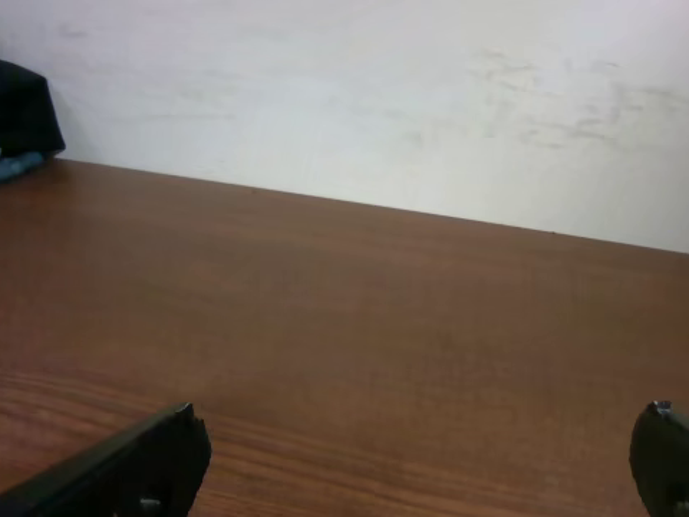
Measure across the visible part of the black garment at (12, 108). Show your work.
Physical size ≈ 11.6 cm
Edge pixels: (12, 65), (12, 155)
Apparent size = 155 - 65 = 90 px
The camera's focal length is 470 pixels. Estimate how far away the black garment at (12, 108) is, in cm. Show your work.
Depth = focal length * physical size / apparent size = 470 * 11.6 / 90 = 60.6 cm
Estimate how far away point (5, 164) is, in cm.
57.5
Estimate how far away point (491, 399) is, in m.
0.344
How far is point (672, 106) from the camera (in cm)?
52.9
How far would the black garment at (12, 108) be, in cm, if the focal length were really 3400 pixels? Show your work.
Depth = focal length * physical size / apparent size = 3400 * 11.6 / 90 = 438.2 cm
